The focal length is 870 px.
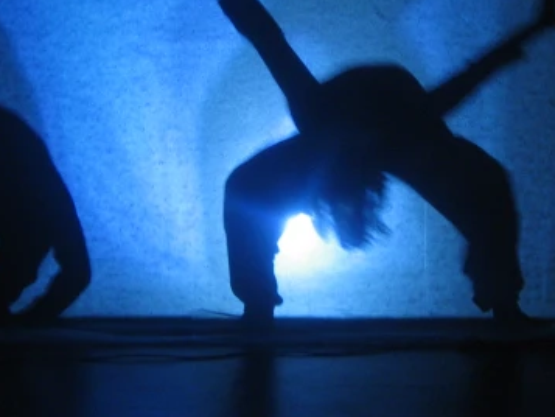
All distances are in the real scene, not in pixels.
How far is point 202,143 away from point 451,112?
73cm

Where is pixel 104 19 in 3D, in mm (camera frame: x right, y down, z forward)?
(-507, -557, 2492)

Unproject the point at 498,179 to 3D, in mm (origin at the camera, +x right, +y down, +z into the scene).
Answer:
(639, -87, 2611)

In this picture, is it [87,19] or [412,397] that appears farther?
[87,19]

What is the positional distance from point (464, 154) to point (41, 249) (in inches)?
50.1

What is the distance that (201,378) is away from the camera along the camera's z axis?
2.06 meters

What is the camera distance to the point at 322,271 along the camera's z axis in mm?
2581

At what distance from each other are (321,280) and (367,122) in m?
0.48

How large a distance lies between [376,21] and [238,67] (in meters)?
0.43

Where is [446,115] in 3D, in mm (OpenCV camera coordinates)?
(491, -271, 2580)

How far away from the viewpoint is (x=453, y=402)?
73.7 inches

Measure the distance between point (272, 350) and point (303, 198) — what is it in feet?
1.49

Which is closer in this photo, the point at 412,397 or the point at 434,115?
the point at 412,397

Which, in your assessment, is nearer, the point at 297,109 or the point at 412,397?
the point at 412,397

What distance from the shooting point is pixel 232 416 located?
1.72 m

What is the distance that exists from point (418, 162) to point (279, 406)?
1.03 metres

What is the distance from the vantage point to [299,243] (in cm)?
257

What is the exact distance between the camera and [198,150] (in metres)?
2.53

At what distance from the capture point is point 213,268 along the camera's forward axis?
2555mm

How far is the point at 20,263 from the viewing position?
8.29 ft

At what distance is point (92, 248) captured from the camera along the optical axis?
253 centimetres
